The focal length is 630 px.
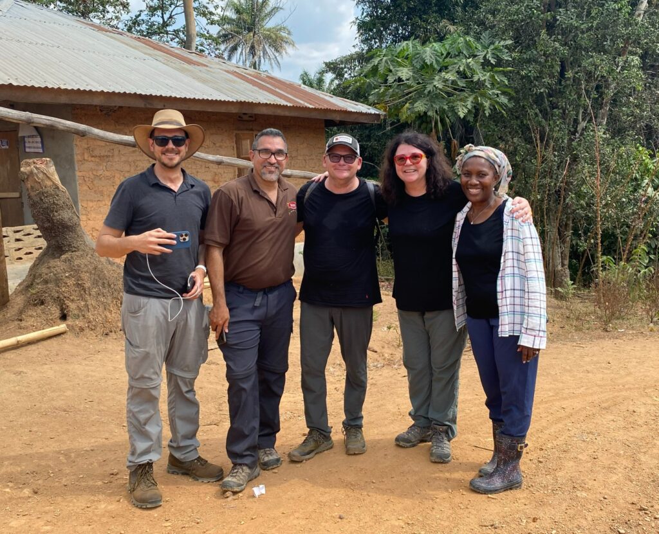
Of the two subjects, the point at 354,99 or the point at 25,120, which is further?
the point at 354,99

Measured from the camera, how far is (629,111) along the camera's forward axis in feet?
36.4

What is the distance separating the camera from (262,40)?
33.2 metres

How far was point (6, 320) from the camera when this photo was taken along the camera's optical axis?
6719mm

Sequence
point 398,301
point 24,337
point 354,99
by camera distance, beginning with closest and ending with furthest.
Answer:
1. point 398,301
2. point 24,337
3. point 354,99

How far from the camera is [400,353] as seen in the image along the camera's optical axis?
22.8 ft

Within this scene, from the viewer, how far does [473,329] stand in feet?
11.1

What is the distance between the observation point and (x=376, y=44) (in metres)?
15.6

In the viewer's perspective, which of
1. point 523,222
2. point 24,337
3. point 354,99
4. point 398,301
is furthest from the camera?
point 354,99

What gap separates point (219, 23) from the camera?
2528 centimetres

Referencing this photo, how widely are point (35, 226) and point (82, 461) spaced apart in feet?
15.9

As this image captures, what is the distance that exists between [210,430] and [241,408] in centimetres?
135

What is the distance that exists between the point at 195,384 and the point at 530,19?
28.2 feet

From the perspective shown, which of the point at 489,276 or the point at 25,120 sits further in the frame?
the point at 25,120

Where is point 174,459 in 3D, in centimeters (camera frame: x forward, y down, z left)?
(366, 112, 91)

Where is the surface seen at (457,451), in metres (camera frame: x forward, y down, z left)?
(3.87, 1.14, -0.79)

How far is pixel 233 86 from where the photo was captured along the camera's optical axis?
9984mm

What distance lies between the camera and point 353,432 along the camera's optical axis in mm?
3926

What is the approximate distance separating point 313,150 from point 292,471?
8002mm

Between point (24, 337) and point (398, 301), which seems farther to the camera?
point (24, 337)

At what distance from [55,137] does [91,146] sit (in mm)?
472

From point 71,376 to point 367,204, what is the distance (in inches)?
139

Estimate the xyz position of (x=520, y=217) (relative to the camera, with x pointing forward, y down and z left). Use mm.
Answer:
(3148, -248, -960)
